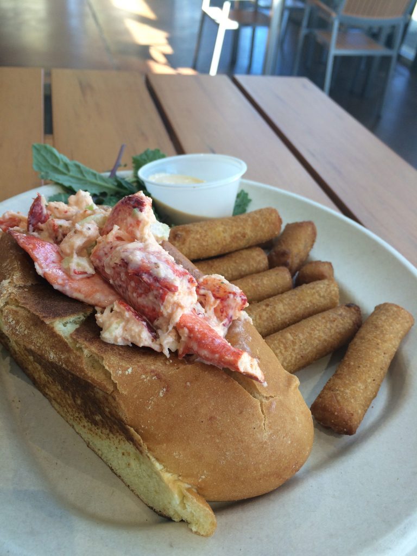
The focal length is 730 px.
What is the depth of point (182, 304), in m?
0.360
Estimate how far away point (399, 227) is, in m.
0.535
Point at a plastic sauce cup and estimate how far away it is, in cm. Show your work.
Position in the image: (194, 193)
Endpoints: (147, 190), (239, 182)
Span in the image = √((239 − 147)² + (190 − 182)²) = 92 px
Actual span ≈ 6.2 cm
Distance = focal length × actual span ÷ span in the image = 730 × 6.2 ÷ 92 = 49.2 cm
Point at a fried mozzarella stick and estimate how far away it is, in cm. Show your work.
Position in the image: (226, 234)
Endpoints: (172, 244), (281, 222)
Span in the image = √((281 − 172)² + (244 − 222)²) = 111 px
Actual span ≈ 7.2 cm
Distance = focal length × actual span ÷ span in the image = 730 × 7.2 ÷ 111 = 47.4 cm
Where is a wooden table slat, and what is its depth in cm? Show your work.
Position in the image: (229, 131)
Endpoints: (149, 74), (334, 206)
Span in the image = √((334 − 149)² + (206 − 74)²) = 227 px
Actual span ≈ 20.1 cm
Distance = focal length × actual span ÷ span in the image = 730 × 20.1 ÷ 227 = 64.6 cm
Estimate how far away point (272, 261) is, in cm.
49.0
